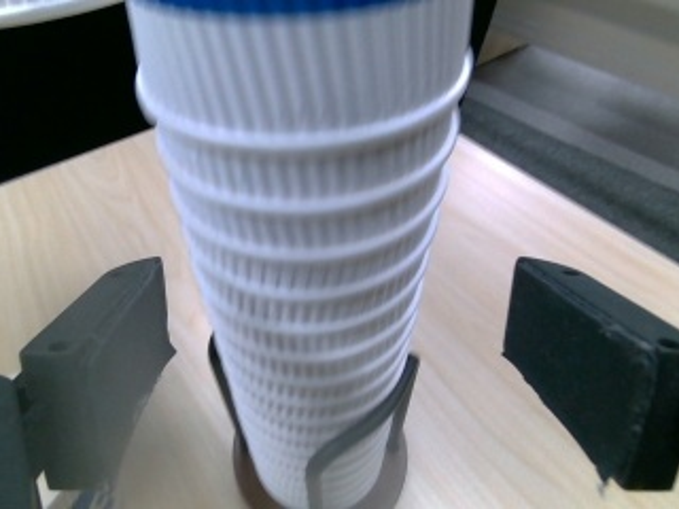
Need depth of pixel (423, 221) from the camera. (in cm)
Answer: Close to 11.6 cm.
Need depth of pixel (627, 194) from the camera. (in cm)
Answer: Close to 144.4 cm.
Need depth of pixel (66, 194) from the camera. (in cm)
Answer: Close to 46.0 cm.
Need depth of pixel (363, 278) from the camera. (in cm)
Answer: Close to 11.8 cm.
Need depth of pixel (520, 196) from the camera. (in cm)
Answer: Close to 46.1 cm.
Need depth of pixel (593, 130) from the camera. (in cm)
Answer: Close to 166.5 cm.
